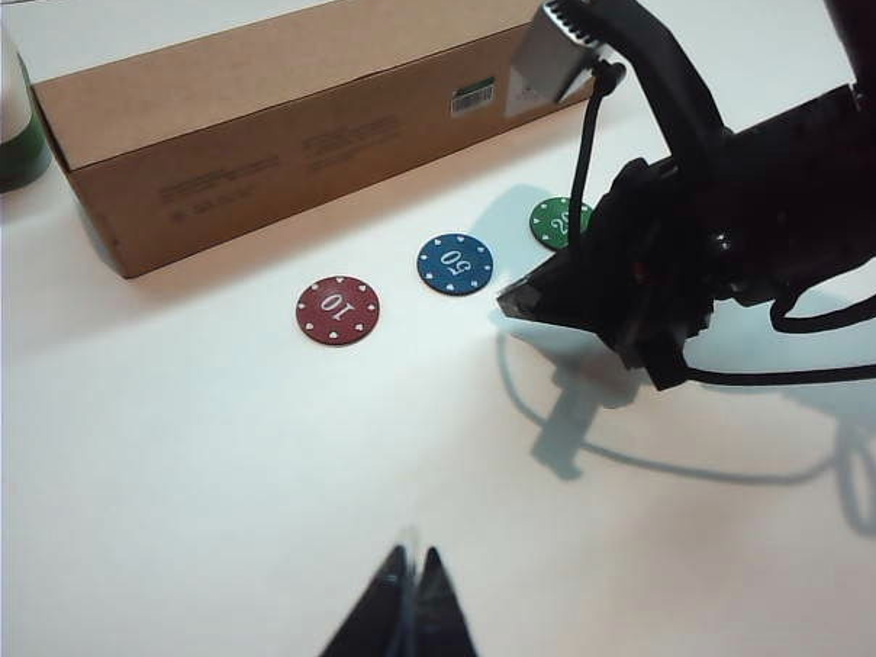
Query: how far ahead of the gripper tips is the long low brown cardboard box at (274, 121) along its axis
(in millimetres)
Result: about 235 mm
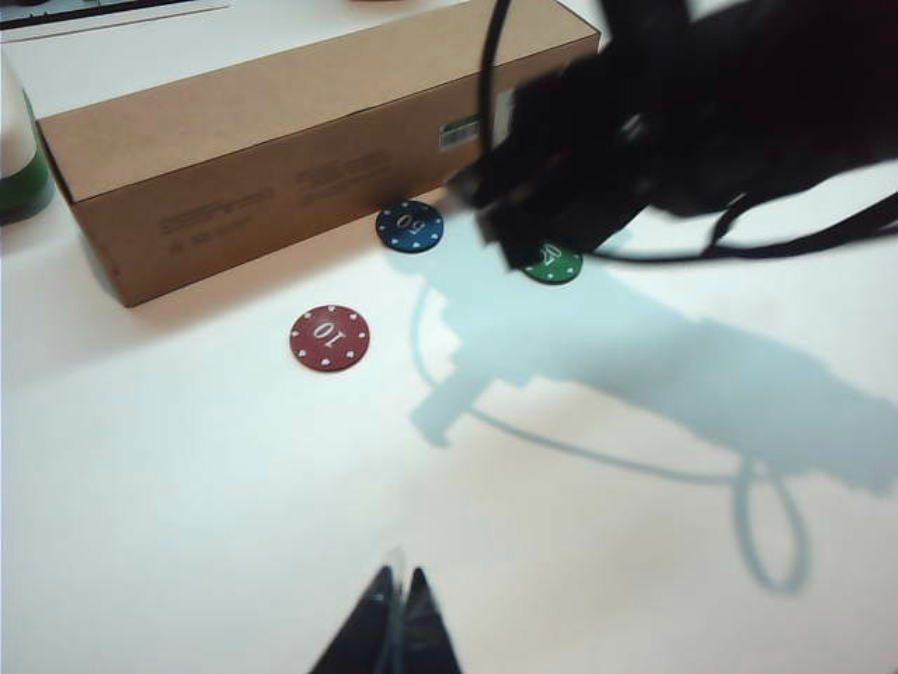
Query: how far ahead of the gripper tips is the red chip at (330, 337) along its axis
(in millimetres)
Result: about 207 mm
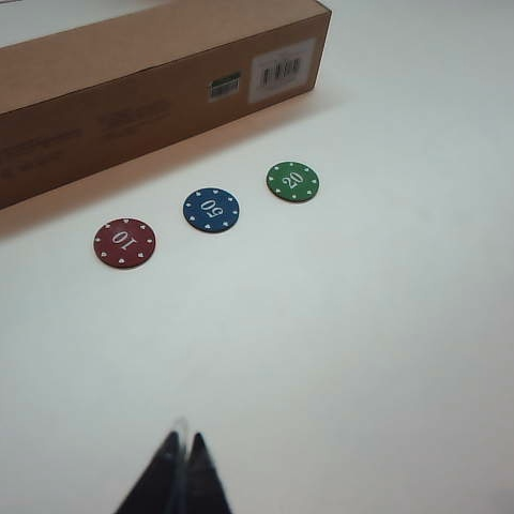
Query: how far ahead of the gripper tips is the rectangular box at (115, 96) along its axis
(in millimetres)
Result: about 254 mm
